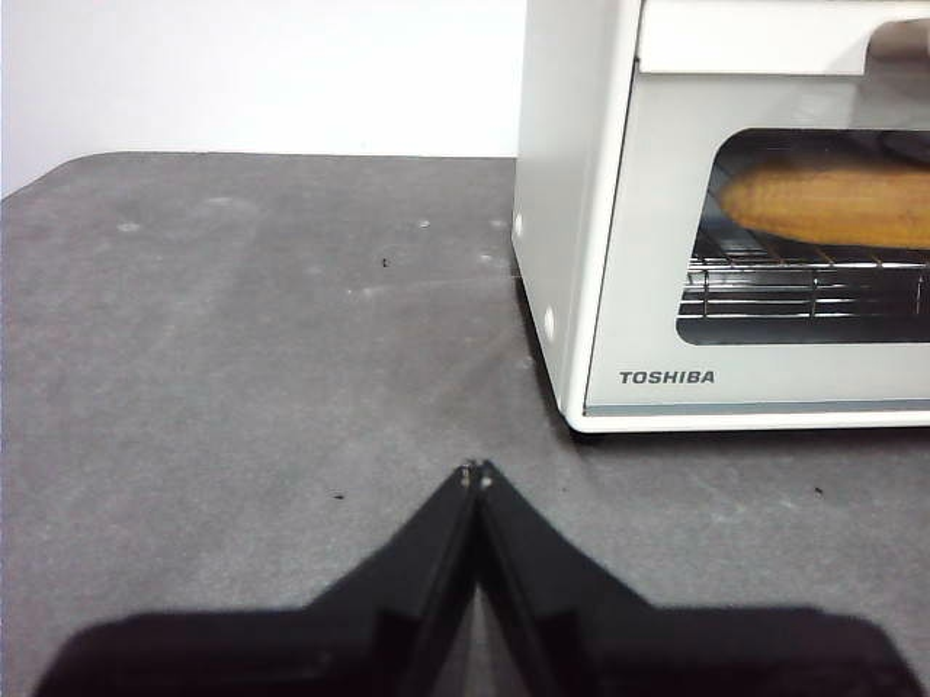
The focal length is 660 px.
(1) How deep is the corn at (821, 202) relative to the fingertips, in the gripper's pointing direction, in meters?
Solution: 0.143 m
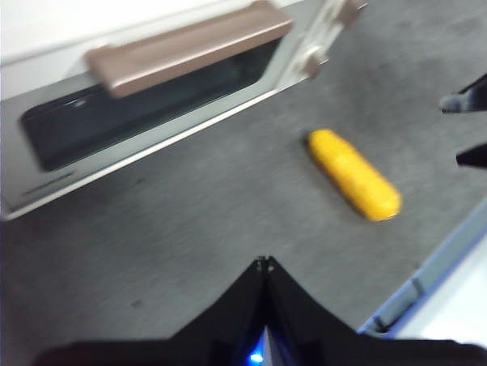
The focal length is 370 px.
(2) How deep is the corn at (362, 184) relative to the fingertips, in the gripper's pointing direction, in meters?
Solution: 0.301 m
